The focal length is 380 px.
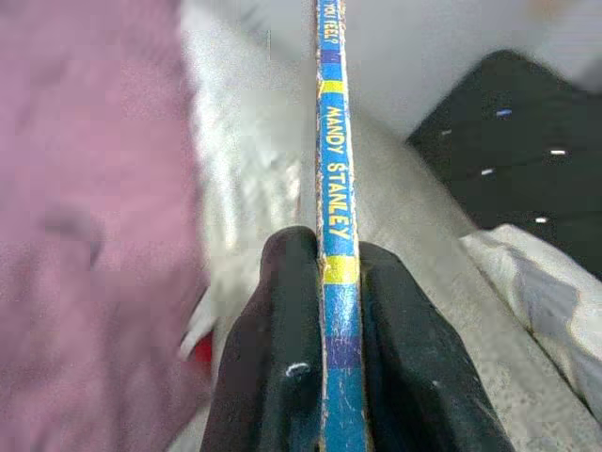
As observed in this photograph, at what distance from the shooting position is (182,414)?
189 millimetres

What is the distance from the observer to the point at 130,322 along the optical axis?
0.617ft

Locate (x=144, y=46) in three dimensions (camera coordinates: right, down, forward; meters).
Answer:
(-0.188, -0.210, 0.446)

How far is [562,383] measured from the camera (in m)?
0.71

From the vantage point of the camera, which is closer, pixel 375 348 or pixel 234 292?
pixel 375 348

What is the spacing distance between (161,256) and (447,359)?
221 millimetres

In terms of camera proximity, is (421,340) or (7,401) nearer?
(421,340)

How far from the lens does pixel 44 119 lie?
0.27 meters

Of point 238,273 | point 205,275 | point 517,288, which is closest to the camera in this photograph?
point 205,275

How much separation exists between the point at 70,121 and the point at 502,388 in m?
0.59

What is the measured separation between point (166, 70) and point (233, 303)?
12.18 inches

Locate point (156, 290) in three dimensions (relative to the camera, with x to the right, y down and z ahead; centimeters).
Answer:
(-8.8, 3.9, 22.6)

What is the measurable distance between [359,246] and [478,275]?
2.794 ft

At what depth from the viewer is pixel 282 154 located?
22.44 inches

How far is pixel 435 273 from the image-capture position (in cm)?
66.4

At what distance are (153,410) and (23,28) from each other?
0.34m

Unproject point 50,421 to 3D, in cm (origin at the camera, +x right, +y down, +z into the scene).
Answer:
(-9.4, 7.2, 14.0)

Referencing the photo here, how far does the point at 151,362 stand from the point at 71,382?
1.48 inches

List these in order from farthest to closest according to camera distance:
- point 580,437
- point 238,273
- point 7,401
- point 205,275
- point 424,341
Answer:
point 580,437 > point 238,273 > point 205,275 > point 7,401 > point 424,341

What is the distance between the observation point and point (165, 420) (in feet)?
0.58

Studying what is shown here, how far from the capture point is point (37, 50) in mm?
315

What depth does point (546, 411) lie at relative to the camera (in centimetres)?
57.2

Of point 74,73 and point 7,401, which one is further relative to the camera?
point 74,73
